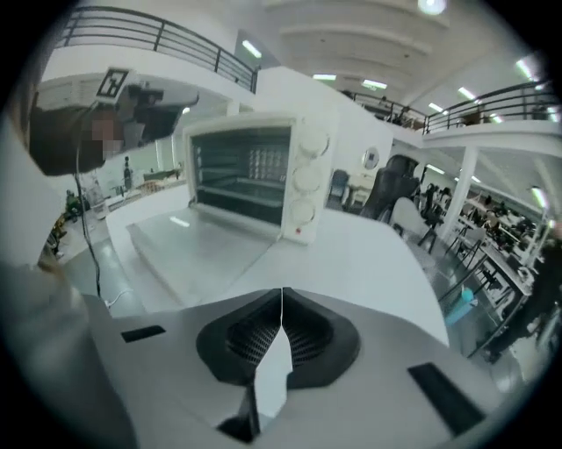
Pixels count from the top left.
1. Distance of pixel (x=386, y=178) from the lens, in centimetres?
In camera coordinates, pixel (x=386, y=178) has a depth of 91.0cm.
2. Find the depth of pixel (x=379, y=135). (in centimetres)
Pixel (x=379, y=135) lies at roughly 246.1cm from the camera.
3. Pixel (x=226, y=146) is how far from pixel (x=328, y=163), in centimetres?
A string stretched from pixel (x=328, y=163) to pixel (x=226, y=146) would measure 29.3cm.
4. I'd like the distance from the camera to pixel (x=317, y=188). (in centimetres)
Measured from the camera, pixel (x=317, y=188) is 23.4cm away.
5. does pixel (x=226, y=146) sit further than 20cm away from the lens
yes
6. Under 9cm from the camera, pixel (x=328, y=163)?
no
